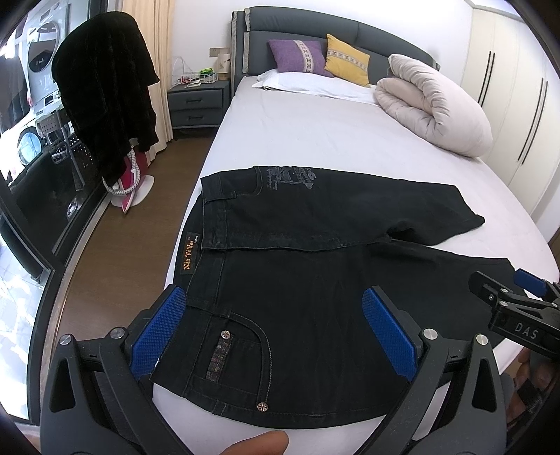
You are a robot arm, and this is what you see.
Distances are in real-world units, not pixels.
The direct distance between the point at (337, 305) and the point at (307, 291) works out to 1.8 inches.
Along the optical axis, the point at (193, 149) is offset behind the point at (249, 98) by 32.4 inches.
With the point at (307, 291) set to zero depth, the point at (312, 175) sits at 7.8 inches.
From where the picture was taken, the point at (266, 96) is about 40.6 inches away.
